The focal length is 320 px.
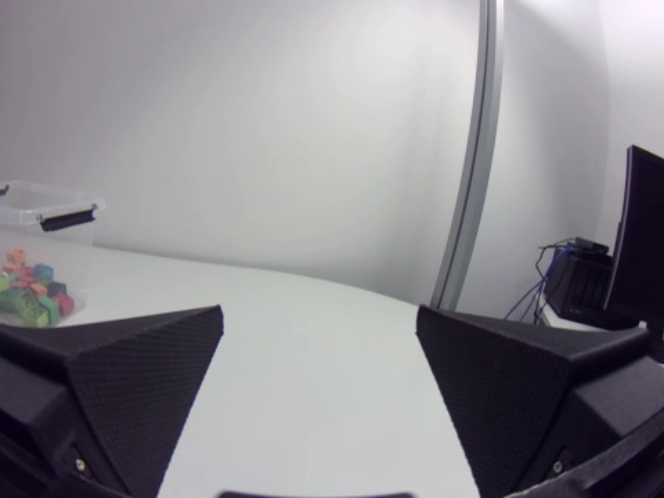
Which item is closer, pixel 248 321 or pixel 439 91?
pixel 248 321

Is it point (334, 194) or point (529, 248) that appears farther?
point (529, 248)

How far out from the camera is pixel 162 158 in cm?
67.2

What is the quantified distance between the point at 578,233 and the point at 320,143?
137.9 cm

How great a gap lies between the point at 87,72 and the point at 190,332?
35.20 inches

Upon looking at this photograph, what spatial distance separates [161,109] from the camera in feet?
2.09

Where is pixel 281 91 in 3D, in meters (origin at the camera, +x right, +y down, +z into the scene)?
(-0.126, -0.393, 0.714)

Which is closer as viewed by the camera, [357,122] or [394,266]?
[357,122]

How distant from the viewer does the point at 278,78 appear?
702 mm

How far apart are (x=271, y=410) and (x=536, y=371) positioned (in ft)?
1.08

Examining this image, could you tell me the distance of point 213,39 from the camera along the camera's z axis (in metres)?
0.62

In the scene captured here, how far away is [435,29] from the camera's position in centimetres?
77.5

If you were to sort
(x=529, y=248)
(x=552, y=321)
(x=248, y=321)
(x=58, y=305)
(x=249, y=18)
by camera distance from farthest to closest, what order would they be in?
(x=529, y=248) > (x=552, y=321) > (x=249, y=18) > (x=248, y=321) > (x=58, y=305)

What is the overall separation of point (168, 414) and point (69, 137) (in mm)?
881

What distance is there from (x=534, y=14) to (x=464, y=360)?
5.053 ft

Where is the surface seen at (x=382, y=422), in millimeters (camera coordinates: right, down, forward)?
(60, 205, 327)

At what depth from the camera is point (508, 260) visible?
1.09m

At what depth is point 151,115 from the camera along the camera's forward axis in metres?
0.63

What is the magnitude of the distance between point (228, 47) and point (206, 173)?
1.089 feet

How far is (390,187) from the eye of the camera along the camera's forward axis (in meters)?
0.87

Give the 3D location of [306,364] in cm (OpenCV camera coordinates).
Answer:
(-3.5, 16.4, 42.4)

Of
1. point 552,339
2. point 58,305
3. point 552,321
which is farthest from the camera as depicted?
point 552,321

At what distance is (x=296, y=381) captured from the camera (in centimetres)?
38.3
